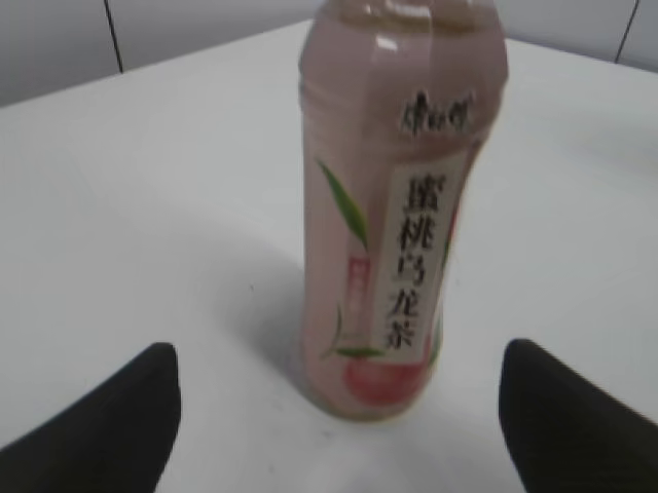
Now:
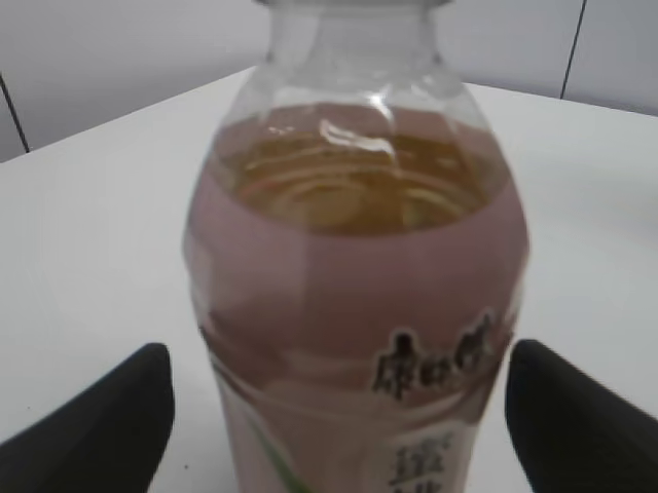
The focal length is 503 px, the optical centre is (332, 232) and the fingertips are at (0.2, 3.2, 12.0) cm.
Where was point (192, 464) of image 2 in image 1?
[257, 286]
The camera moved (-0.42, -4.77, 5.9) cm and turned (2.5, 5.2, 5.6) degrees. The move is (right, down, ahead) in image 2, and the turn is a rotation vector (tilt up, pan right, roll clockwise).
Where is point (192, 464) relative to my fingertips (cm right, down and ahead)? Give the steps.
In image 1: (257, 286)
Lens distortion: small
With the camera's turn undone = (257, 286) rotated by (-2.5, -5.2, -5.6) degrees = (216, 319)
Disparity in y = 319 - 464 = -145 px
Pixels from centre = 319 - 232 = 87 px
Depth = (focal length · move down - pixels from centre · move ahead) / disparity = (503 · (-4.77) - 87 · 5.9) / (-145) = (-2399.31 - 513.3) / (-145) = -2912.61 / (-145) = 20.1 cm
Right of the camera = (x - centre x) · depth / focal length = (192 - 332) · 20.1 / 503 = -5.6 cm
Down from the camera = (y - centre y) · depth / focal length = (464 - 232) · 20.1 / 503 = 9.3 cm
From the fingertips = (right, down, depth) - fingertips = (-5.6, 9.3, 20.1) - (0.2, 3.2, 12.0) = (-5.8, 6.1, 8.1) cm
Would closing now pinch that exact spot? no
